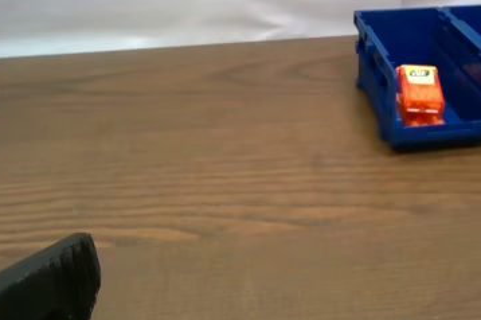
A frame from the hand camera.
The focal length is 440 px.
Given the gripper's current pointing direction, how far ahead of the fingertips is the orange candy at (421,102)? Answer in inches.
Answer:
11.6 in
